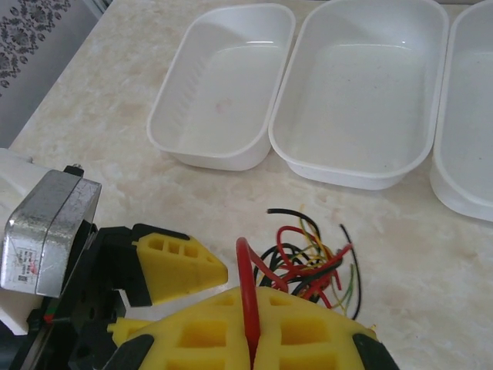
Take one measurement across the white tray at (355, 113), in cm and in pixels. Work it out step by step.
Real size ≈ 16.3 cm
Edge pixels: (284, 78), (438, 100)
Size in pixels = √((438 - 284)² + (100 - 78)²) = 156 px
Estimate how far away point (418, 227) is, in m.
0.32
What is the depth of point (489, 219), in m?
0.28
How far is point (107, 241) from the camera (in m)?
0.19
